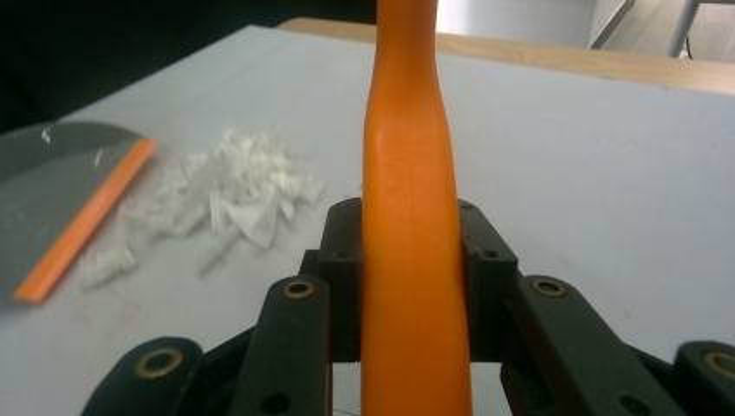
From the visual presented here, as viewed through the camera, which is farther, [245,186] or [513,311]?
[245,186]

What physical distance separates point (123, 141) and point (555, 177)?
0.389 meters

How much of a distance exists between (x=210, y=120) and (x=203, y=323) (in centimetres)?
26.2

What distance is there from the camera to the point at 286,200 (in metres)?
0.288

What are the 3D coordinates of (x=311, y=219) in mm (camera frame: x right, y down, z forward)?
(-40, 7, 272)

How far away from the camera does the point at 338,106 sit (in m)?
0.383

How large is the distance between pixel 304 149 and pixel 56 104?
0.931 meters

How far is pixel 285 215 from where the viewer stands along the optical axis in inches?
10.99

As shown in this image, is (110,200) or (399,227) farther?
(110,200)

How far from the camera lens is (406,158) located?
94 mm

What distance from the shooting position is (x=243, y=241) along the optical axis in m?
0.269

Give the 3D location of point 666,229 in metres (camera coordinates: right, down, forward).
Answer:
(0.172, 0.012, 0.213)

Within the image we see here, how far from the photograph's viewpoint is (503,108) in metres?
0.328

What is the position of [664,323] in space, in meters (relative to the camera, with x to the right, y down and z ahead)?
(0.142, 0.054, 0.177)

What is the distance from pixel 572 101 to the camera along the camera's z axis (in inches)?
12.44

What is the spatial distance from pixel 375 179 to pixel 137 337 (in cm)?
21.0

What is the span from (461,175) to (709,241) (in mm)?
144

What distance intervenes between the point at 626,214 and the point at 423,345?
21.2 cm

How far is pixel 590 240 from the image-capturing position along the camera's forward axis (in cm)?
21.7

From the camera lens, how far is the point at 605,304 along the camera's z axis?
18.9 cm

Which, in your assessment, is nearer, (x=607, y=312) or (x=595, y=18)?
(x=607, y=312)

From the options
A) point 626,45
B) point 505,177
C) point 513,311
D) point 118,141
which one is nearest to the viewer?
point 513,311

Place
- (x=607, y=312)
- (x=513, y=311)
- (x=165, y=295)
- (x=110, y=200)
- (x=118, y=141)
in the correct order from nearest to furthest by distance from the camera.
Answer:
(x=513, y=311) → (x=607, y=312) → (x=165, y=295) → (x=110, y=200) → (x=118, y=141)
